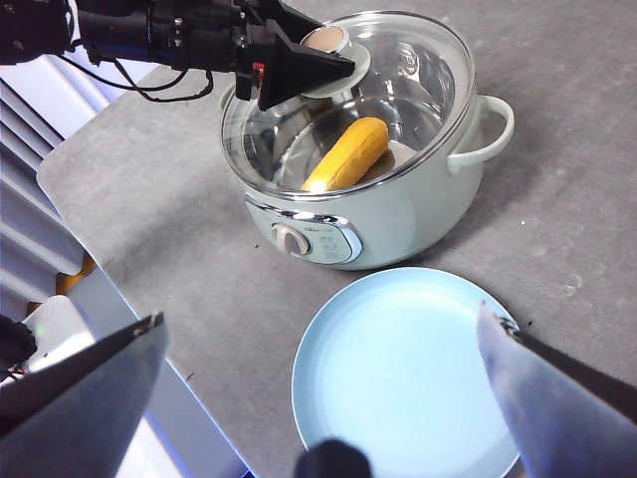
Lining the jaws up with the lid at <419, 81> requires a translation of 9.6 centimeters to the right and 5.5 centimeters up.
Along the gripper's pointing direction, the yellow corn at <349, 153> lies ahead of the fingertips by 32.8 centimeters.
To be in line with the yellow corn at <349, 153>, the fingertips should slide 2.4 centimeters to the right.
The remaining forward travel before the fingers are even with the plate at <399, 369> is 21.1 centimeters.
The lateral shift required before the jaws line up with the steamer at <399, 213> is 6.2 centimeters to the right.
Centering the claw on the plate at <399, 369> means moving it 6.5 centimeters to the right and 17.9 centimeters down.
